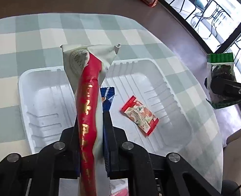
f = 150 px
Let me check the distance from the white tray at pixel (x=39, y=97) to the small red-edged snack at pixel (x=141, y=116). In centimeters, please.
18.8
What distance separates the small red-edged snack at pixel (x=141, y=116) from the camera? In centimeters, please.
29.0
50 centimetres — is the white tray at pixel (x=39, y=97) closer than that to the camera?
Yes.
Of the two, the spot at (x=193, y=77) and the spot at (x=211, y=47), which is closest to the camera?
spot at (x=193, y=77)
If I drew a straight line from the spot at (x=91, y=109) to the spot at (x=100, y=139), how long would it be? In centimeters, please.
2.2
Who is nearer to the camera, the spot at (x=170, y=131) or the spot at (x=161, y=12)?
spot at (x=170, y=131)
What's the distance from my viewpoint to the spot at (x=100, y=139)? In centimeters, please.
10.0
